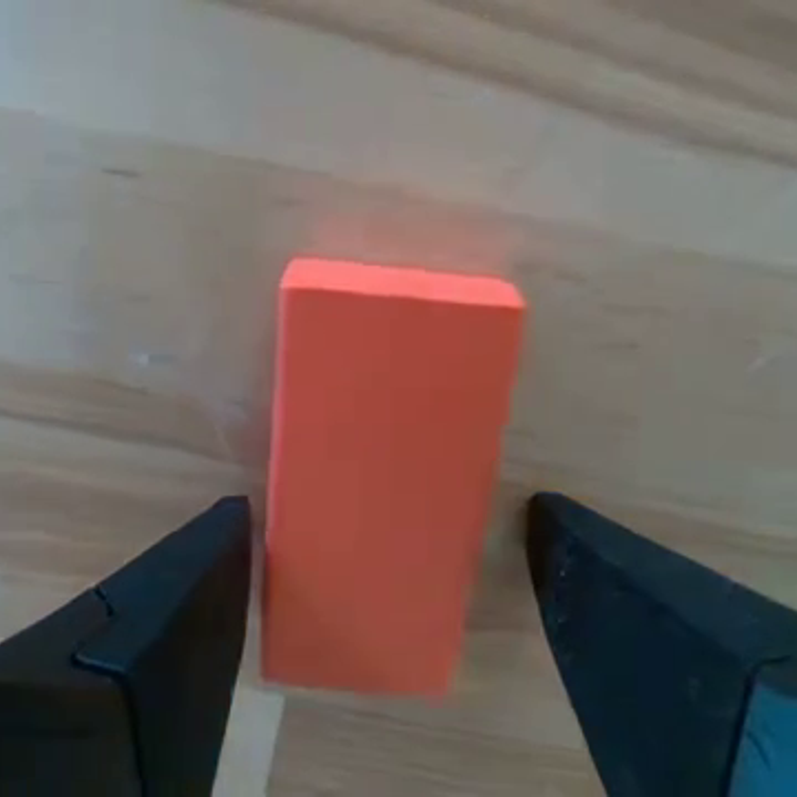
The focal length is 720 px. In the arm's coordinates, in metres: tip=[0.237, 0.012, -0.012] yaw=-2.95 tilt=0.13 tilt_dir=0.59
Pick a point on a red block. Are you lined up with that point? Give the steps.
Red block: at (384, 470)
Where the gripper would land: (399, 522)
Offset right in the image ~ -0.002 m
Offset up in the image ~ 0.015 m
Image right, in the arm's axes = (cos(yaw), sin(yaw)) = (cos(-2.95), sin(-2.95)) = (-0.982, -0.190)
Image up, in the arm's axes = (-sin(yaw), cos(yaw)) = (0.190, -0.982)
Move = offset right * image right + offset up * image up = -0.002 * (-0.982, -0.190) + 0.015 * (0.190, -0.982) = (0.005, -0.014) m
Goal = tip + move = (0.237, 0.012) + (0.005, -0.014) = (0.242, -0.002) m
Distance to move = sqrt(0.005**2 + (-0.014)**2) = 0.015 m
Lined up (within 0.02 m)? 0.015 < 0.02, so yes
